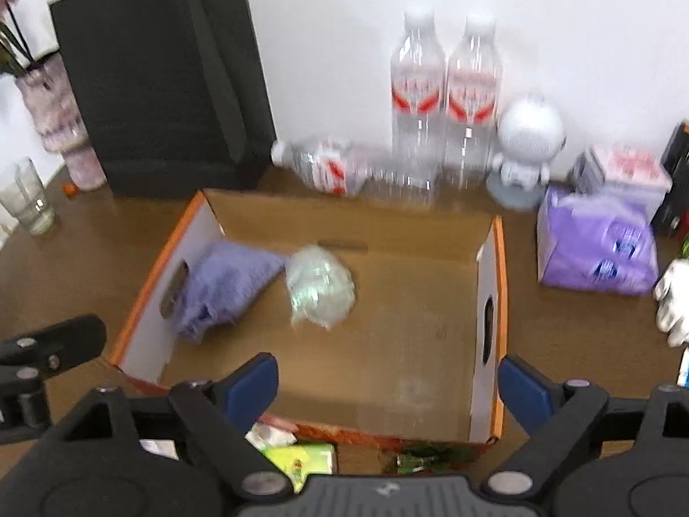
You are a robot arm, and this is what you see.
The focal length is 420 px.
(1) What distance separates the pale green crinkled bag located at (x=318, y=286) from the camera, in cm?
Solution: around 38.2 centimeters
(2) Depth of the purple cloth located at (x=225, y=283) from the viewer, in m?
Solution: around 0.392 meters
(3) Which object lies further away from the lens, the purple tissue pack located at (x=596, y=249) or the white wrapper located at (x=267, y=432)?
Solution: the purple tissue pack
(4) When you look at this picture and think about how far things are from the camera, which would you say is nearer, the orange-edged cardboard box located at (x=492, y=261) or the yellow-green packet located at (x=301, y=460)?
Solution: the yellow-green packet
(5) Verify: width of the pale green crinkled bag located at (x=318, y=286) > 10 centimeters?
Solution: no
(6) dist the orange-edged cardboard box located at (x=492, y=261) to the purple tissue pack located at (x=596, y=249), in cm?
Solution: around 11.6 centimeters
